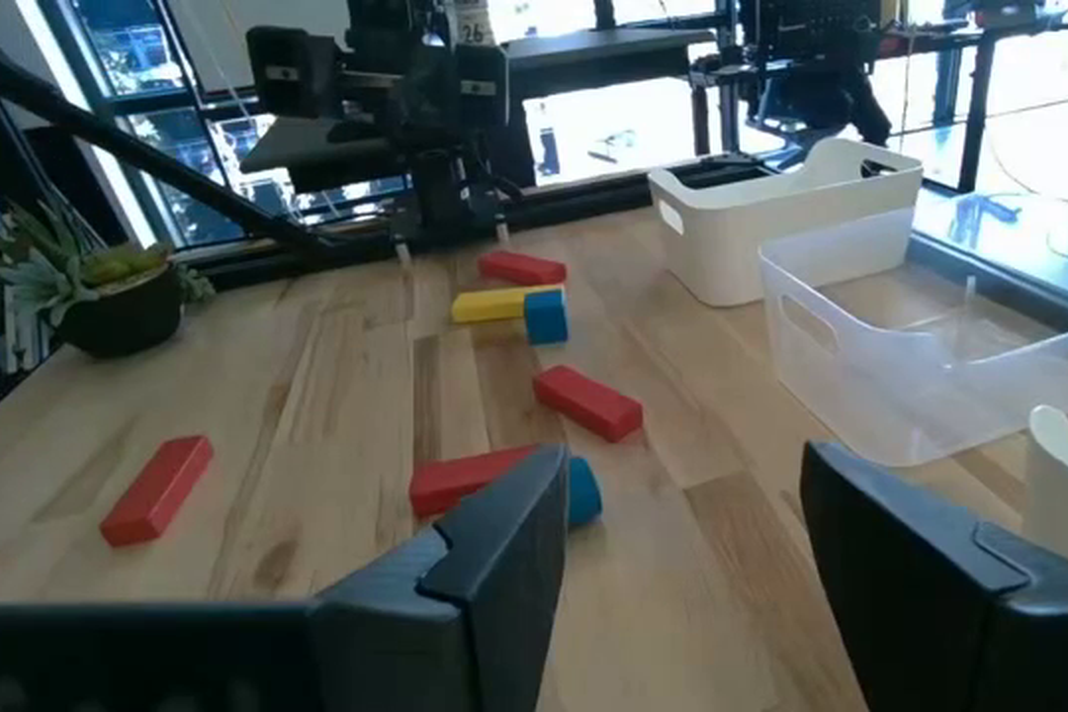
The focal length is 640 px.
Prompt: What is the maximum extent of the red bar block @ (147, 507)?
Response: 0.076 m

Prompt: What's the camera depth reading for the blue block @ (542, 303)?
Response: 0.473 m

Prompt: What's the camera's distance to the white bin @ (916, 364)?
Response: 0.285 m

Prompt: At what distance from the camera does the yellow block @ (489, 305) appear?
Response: 0.516 m

